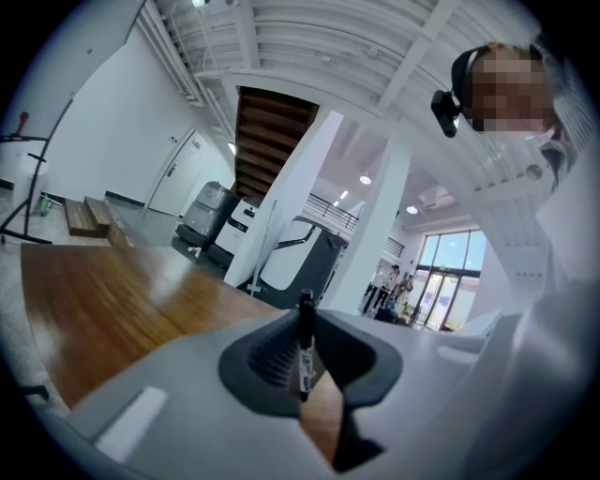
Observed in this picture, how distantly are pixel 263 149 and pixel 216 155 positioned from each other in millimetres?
2109

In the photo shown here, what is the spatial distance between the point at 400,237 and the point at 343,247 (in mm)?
7002

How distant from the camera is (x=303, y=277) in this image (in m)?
1.36

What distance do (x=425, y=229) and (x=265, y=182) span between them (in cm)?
795.9

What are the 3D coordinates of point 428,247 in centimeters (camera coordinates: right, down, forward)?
(649.8, 39.0, 581.3)

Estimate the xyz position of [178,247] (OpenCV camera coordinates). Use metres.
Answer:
(-1.654, 0.102, 1.548)

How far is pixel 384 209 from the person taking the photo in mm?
1022

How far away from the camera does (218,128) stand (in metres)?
2.47

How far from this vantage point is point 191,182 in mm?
2862

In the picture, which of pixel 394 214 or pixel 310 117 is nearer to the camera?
pixel 394 214

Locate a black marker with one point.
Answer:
(305, 342)

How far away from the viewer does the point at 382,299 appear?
3.75 m

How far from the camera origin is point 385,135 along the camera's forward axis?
125.6 centimetres

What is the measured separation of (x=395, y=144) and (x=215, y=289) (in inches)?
69.71

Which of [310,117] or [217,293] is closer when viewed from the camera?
[217,293]

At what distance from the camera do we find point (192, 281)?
41.0 centimetres

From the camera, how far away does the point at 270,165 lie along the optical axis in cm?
231.2

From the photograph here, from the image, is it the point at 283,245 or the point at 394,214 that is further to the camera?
the point at 283,245
